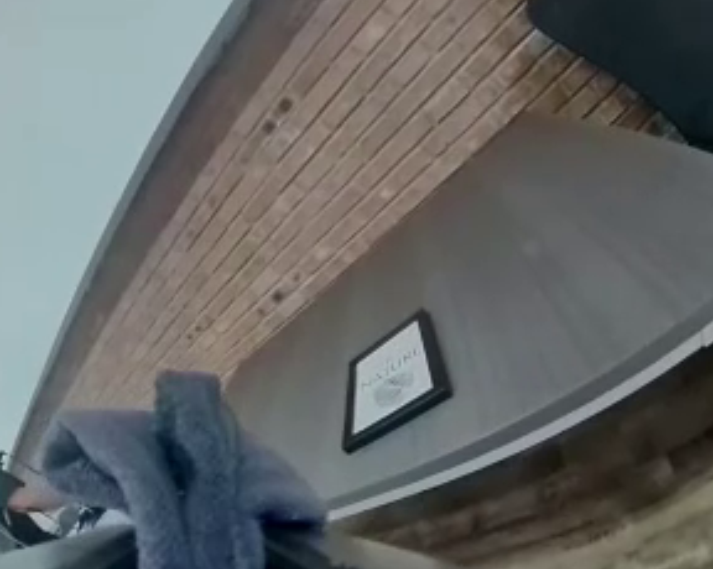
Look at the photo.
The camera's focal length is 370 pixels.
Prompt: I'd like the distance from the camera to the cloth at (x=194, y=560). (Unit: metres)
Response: 0.061

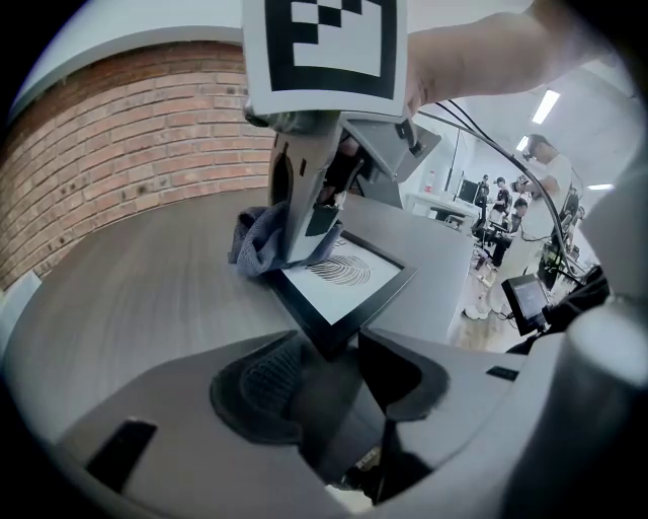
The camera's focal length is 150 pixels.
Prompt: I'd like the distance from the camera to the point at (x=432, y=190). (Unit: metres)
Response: 1.211

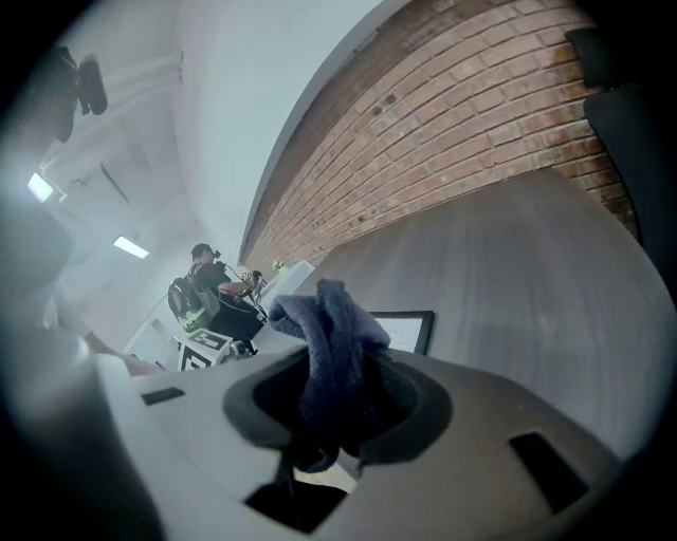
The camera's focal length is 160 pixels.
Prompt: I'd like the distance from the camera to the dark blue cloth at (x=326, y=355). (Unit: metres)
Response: 0.075

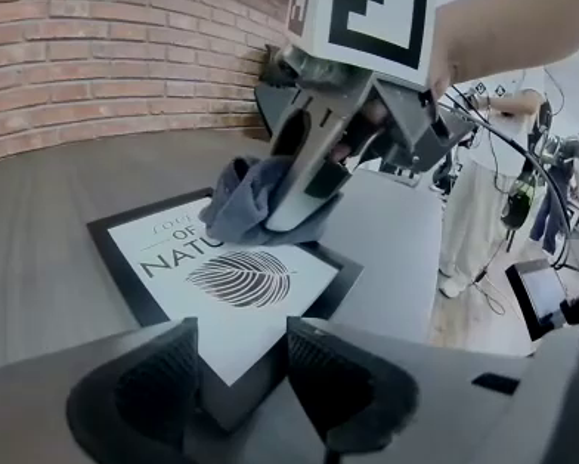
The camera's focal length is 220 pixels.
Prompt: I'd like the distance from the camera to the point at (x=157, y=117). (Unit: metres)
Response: 0.598

